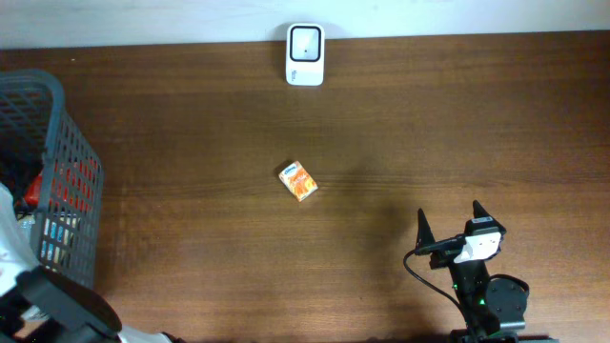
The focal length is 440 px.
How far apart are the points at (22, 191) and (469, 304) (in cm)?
72.7
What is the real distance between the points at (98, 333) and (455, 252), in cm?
51.8
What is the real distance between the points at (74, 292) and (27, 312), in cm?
5.4
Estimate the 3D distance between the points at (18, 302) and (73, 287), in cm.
4.9
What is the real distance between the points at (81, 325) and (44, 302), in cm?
4.6
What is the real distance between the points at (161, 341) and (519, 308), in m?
0.519
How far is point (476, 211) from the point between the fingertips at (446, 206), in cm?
5.2
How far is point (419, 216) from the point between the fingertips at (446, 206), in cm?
5.3
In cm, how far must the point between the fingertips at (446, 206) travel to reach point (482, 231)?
7.5
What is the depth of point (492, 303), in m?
0.594
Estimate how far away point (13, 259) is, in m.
0.436
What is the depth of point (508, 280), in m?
0.609
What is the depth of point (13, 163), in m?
0.696
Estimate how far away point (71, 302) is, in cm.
42.8
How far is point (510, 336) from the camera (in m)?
0.664
